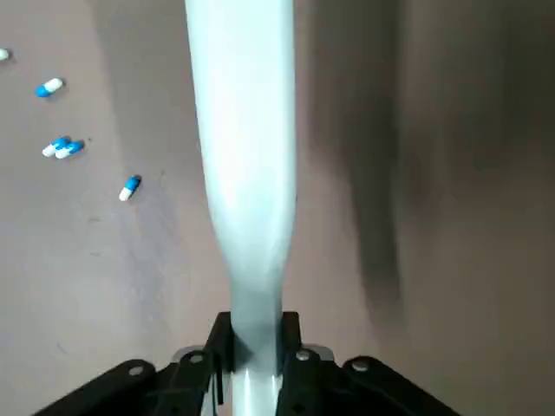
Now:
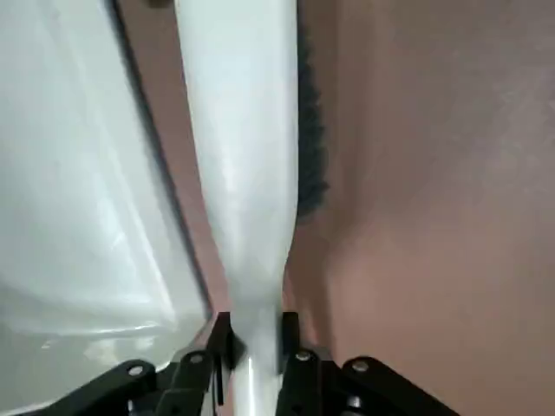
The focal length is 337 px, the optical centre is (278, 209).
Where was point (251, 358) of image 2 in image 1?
moved
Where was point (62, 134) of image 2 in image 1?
out of view
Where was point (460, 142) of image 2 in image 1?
[180, 165]
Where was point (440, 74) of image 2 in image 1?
[163, 121]
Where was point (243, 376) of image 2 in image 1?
moved
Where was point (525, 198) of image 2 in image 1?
hidden
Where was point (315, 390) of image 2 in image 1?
on the gripper
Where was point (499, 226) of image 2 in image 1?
hidden
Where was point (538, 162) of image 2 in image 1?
hidden
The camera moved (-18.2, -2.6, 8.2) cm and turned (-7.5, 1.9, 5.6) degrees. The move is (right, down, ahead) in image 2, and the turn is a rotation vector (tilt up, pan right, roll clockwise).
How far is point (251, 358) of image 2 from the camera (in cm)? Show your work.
Match in image 1: it moved, so can't triangulate
Depth by eye ~ 13.3 cm
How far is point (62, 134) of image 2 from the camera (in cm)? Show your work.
Match in image 1: out of view, so can't triangulate
Depth by eye ~ 16.5 cm
